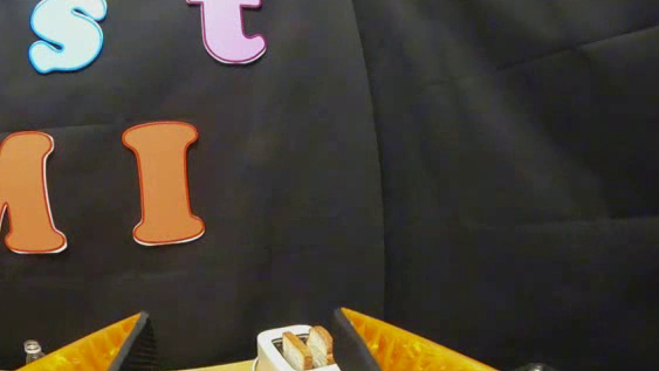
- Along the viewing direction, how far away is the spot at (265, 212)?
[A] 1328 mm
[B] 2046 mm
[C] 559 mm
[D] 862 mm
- [D] 862 mm
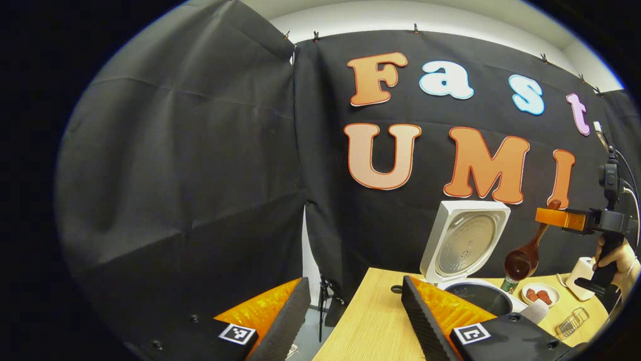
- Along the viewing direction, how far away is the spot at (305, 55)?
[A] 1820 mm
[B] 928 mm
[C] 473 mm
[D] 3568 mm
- [B] 928 mm
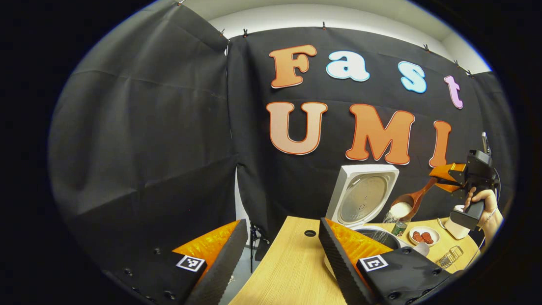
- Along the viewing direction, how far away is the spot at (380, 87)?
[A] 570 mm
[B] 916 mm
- [A] 570 mm
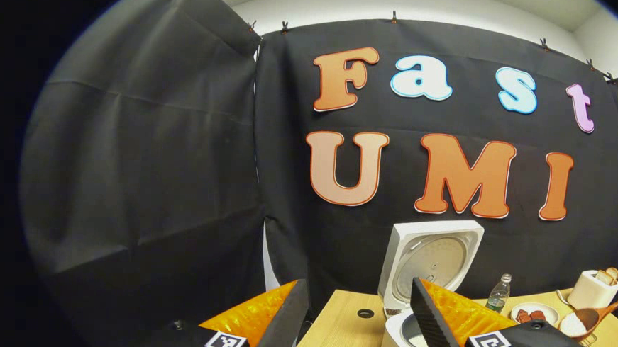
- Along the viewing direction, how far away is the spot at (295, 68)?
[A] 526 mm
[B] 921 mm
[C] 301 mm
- [B] 921 mm
